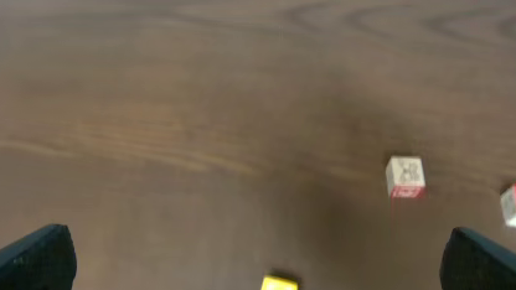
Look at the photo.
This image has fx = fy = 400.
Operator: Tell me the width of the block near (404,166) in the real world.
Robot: 3.5 cm
